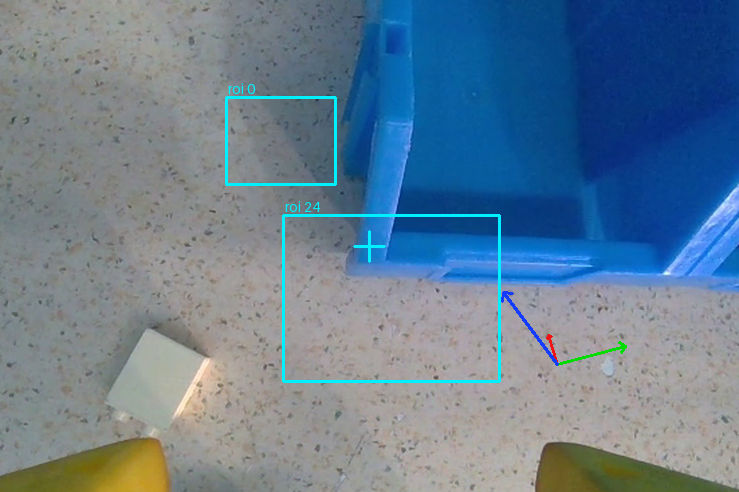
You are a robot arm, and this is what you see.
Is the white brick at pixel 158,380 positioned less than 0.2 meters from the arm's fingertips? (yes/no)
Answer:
Yes.
